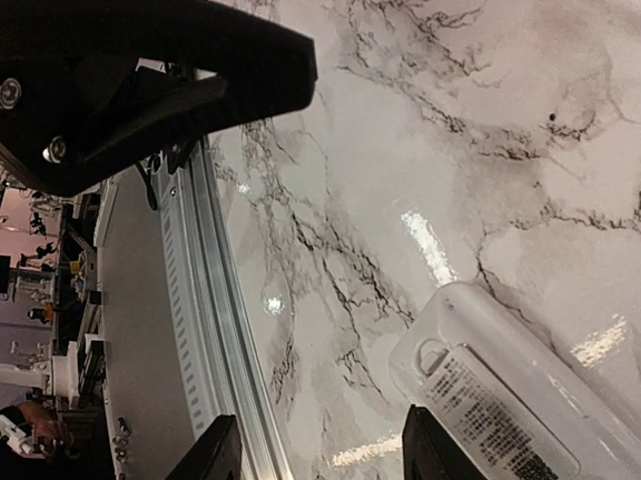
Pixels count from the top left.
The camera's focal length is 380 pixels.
Prompt: which of the aluminium rail and the spot at pixel (552,202) does the camera see from farther away
Use a full sentence.
Response: Of the two, the aluminium rail and the spot at pixel (552,202), the farther is the aluminium rail.

Prompt: How far off is the spot at pixel (396,248) from the spot at pixel (306,198)? Use a full sentence.
Response: The distance separating the spot at pixel (306,198) and the spot at pixel (396,248) is roughly 7.2 cm.

Prompt: Can the camera see the remote control right now?
Response: yep

